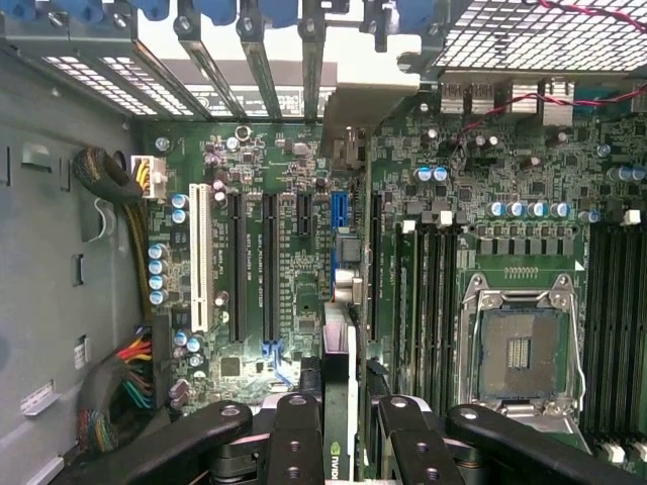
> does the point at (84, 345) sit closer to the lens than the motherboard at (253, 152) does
Yes.
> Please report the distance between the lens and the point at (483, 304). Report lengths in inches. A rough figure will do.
10 in.
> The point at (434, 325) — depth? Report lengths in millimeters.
248 mm.
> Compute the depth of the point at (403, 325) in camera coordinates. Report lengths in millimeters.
248 mm.
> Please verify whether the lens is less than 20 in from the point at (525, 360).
Yes.
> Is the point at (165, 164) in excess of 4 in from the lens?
Yes.
